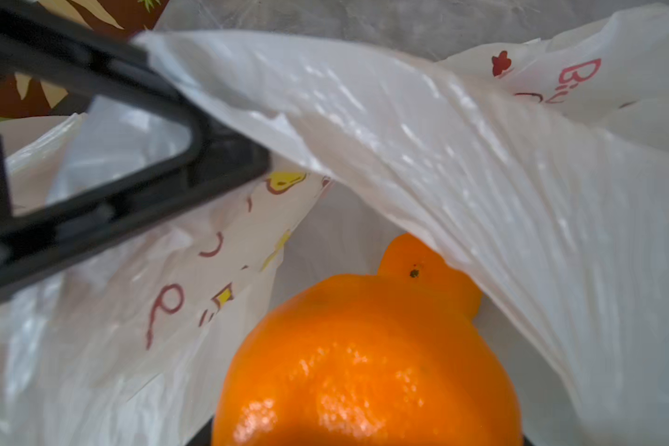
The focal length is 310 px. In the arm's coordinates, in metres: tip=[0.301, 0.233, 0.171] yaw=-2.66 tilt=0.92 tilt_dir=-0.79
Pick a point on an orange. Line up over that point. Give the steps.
Orange: at (365, 391)
Where the gripper would land: (358, 413)
Error right in the image ≈ 0.015 m
Error up in the image ≈ 0.007 m
Image right, in the arm's axes = (cos(yaw), sin(yaw)) = (cos(-2.66), sin(-2.66)) = (-0.886, -0.463)
Image up, in the arm's axes = (-sin(yaw), cos(yaw)) = (0.463, -0.886)
Move = error right · image right + error up · image up = 0.015 · (-0.886, -0.463) + 0.007 · (0.463, -0.886) = (-0.010, -0.013) m
Target = tip + move = (0.301, 0.233) + (-0.010, -0.013) = (0.291, 0.220) m
Length of the move = √((-0.010)² + (-0.013)²) = 0.016 m
Lined up already (within 0.02 m)? 0.016 < 0.02, so yes
